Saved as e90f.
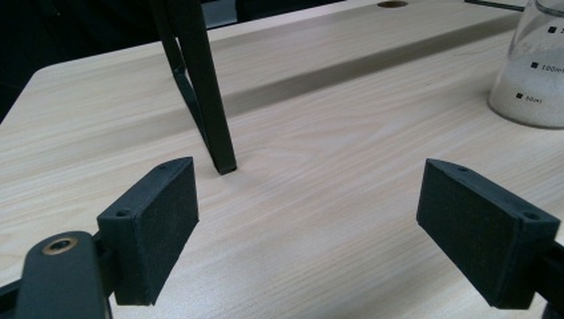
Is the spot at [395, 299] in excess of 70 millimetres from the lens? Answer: yes
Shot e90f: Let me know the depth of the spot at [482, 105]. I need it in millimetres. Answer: 288 millimetres
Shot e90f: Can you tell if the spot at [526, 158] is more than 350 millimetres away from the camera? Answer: no
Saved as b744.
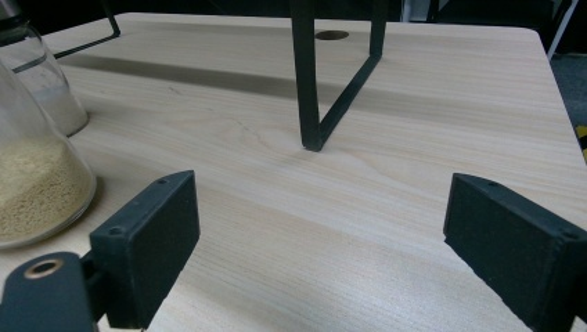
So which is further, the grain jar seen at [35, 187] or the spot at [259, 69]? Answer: the spot at [259, 69]
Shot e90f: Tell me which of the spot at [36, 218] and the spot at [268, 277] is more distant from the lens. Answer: the spot at [36, 218]
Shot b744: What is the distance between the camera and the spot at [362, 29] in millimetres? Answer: 428 millimetres
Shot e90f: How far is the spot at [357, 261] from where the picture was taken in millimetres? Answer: 170 millimetres
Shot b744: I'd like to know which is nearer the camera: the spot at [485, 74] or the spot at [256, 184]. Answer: the spot at [256, 184]
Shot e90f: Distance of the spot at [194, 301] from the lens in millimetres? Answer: 161 millimetres
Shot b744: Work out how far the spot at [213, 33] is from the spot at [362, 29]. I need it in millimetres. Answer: 228 millimetres
